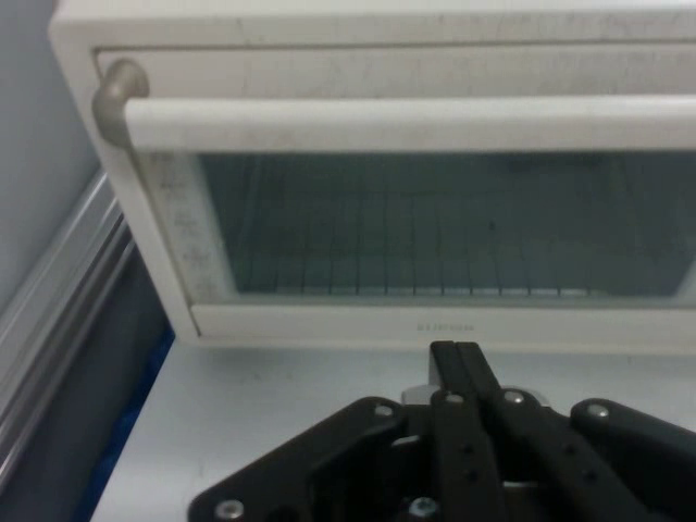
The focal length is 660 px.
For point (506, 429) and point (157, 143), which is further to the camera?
point (157, 143)

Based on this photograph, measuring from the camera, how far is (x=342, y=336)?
0.497 metres

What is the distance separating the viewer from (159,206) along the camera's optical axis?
0.415 m

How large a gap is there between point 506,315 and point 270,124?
24.3cm

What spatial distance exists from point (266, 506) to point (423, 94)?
0.927ft

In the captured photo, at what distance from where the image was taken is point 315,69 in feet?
1.116

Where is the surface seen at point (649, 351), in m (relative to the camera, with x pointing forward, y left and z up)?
(0.489, -0.221, -0.068)

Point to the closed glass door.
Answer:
[435,223]

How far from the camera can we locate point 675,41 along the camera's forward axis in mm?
322

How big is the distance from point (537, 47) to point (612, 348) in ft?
0.837

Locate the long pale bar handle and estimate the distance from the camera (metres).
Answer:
(413,121), 0.307 metres

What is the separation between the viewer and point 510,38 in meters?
0.324

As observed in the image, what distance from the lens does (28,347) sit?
25.80 inches

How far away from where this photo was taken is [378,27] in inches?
12.69

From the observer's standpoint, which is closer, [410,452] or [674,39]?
[410,452]

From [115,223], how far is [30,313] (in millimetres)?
151

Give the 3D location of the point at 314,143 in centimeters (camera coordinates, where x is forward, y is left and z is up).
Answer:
(31.7, 1.6, 5.7)

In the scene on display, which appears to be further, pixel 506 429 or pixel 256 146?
pixel 256 146

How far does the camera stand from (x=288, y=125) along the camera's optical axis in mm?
312
